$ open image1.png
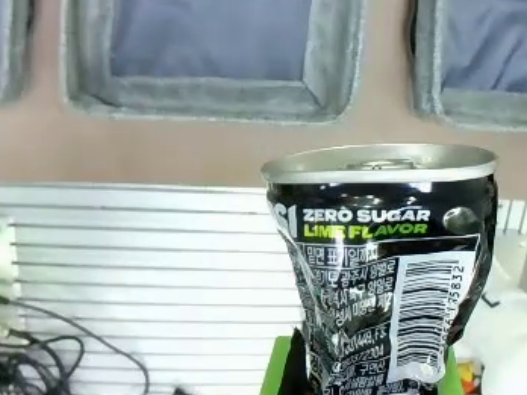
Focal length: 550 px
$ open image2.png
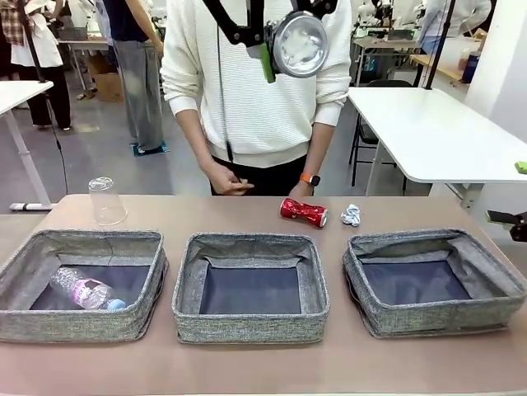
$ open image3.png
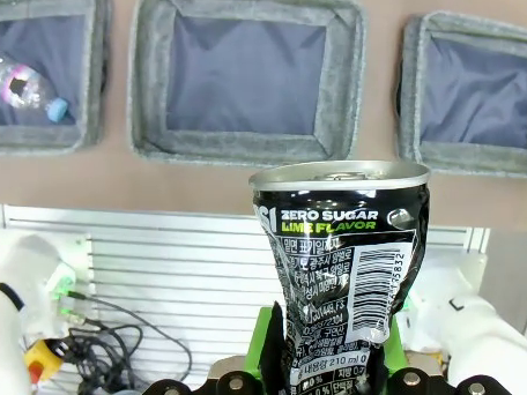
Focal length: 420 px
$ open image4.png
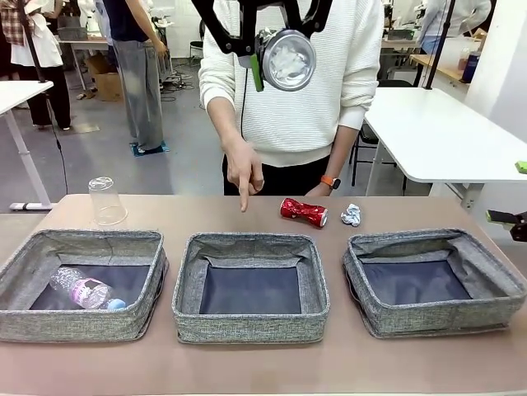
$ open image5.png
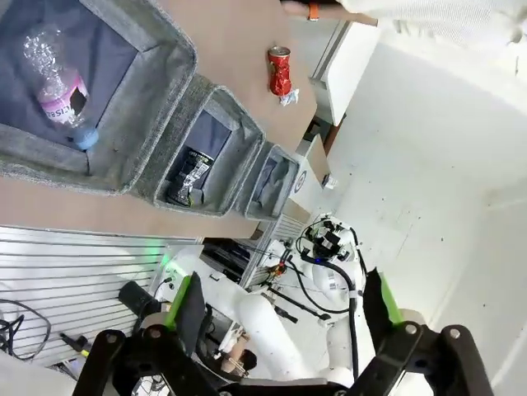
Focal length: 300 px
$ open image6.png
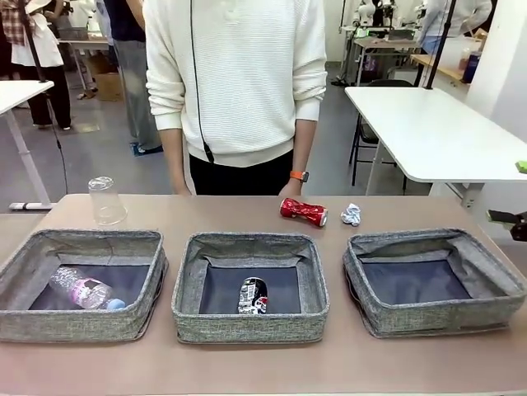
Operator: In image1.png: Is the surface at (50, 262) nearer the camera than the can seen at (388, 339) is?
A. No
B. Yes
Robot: A
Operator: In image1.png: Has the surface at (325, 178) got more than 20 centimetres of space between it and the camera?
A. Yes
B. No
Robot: B
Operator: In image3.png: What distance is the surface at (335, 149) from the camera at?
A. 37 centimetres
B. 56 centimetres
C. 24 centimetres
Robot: B
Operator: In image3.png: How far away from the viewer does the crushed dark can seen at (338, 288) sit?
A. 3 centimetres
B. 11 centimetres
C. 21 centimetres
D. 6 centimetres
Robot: B
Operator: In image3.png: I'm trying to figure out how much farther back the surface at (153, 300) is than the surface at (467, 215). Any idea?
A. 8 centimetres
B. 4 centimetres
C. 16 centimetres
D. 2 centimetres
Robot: C
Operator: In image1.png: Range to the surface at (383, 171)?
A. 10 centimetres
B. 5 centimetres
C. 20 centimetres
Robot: A
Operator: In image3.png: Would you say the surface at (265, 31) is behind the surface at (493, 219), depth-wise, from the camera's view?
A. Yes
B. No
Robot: B
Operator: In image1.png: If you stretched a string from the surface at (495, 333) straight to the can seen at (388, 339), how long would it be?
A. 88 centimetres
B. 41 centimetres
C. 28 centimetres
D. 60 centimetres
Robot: D
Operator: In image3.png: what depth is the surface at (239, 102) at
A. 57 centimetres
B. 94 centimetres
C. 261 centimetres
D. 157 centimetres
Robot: A
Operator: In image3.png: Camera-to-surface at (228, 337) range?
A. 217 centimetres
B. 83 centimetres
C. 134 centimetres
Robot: B
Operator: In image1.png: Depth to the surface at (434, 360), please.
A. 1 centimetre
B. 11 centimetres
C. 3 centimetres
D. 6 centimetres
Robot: B
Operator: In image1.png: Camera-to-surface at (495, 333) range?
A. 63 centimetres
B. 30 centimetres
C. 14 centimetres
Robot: A
